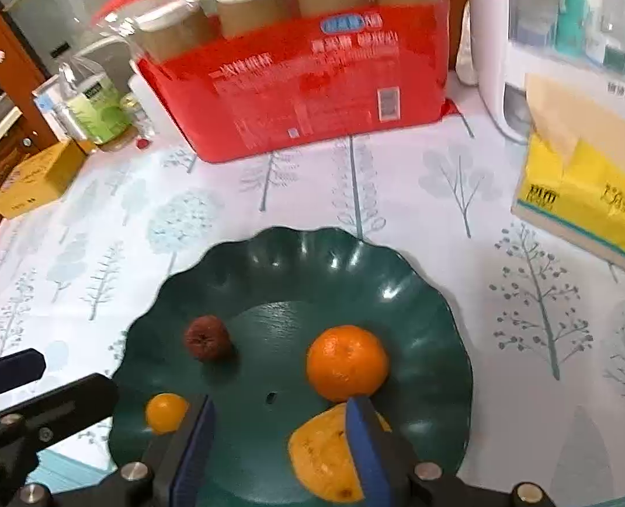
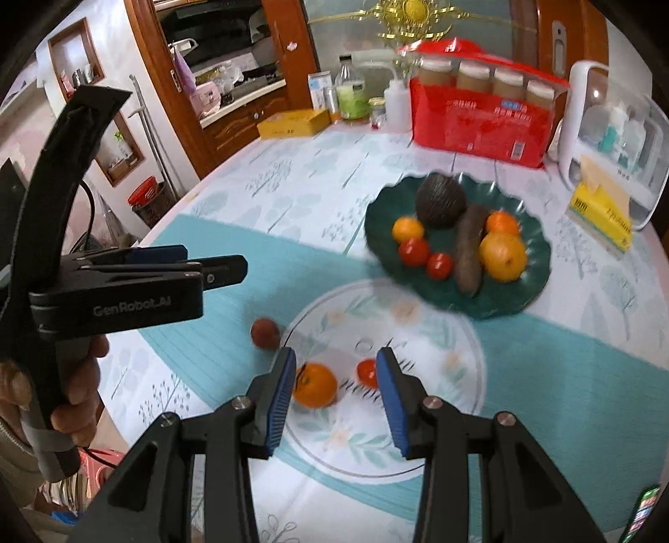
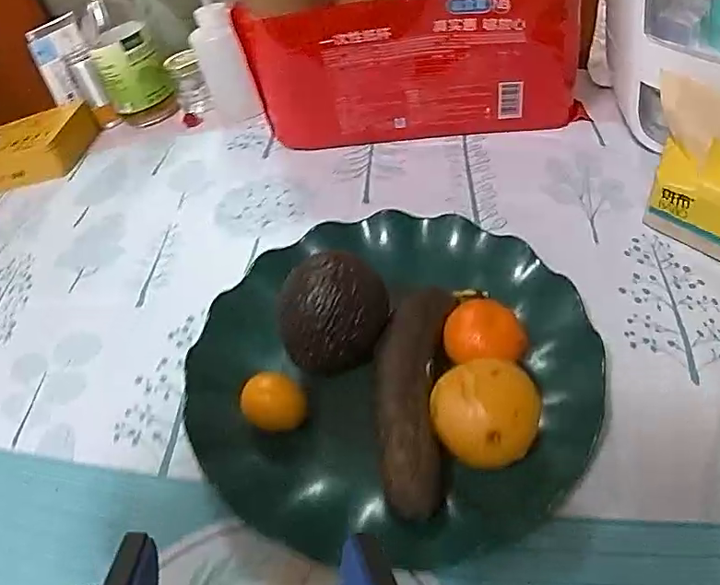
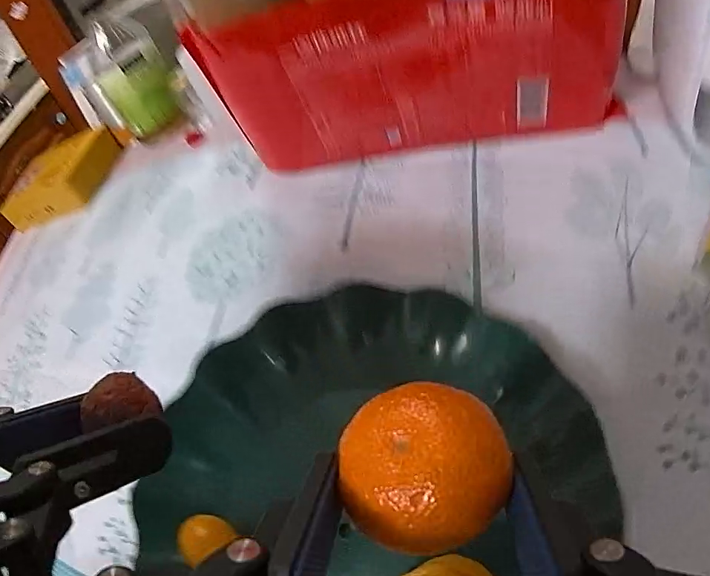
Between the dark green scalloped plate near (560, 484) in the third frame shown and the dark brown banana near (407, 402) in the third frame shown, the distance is 8.6 centimeters.
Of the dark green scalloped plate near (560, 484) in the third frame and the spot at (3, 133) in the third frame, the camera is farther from the spot at (3, 133) in the third frame.
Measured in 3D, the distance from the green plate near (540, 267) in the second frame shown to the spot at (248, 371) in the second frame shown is 33.6 centimeters.
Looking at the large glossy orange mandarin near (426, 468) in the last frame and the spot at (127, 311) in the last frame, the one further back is the spot at (127, 311) in the last frame.
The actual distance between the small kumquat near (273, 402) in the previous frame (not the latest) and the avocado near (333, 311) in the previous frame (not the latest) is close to 5.7 centimeters.
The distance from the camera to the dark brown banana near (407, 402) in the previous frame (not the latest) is 27.2 centimeters.
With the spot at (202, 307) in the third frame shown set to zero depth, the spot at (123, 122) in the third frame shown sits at 24.0 centimeters.
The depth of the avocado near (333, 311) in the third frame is 29.6 centimeters.
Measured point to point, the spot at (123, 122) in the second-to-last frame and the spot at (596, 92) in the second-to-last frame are 53.9 centimeters apart.
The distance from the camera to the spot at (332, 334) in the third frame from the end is 24.8 centimeters.
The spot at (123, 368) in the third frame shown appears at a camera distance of 35.7 centimeters.
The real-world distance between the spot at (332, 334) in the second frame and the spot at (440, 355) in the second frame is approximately 10.6 centimeters.
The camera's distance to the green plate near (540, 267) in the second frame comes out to 22.0 centimeters.
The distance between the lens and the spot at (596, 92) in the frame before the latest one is 53.5 centimeters.
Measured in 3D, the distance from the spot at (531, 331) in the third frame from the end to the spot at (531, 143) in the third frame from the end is 37.1 centimeters.
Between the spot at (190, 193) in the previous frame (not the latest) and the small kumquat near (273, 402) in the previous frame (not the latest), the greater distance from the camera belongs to the spot at (190, 193) in the previous frame (not the latest).
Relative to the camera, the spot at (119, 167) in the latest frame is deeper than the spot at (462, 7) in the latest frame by 26.3 centimeters.
